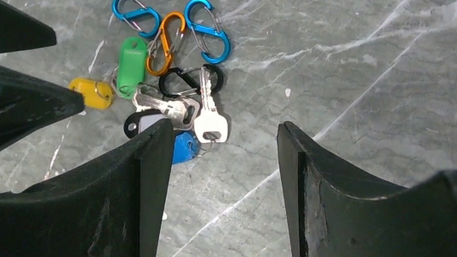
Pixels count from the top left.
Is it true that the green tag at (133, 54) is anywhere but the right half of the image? yes
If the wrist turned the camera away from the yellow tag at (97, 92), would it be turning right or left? right
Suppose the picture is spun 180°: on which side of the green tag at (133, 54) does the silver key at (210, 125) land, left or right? left
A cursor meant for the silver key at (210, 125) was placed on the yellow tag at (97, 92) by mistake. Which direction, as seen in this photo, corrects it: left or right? right
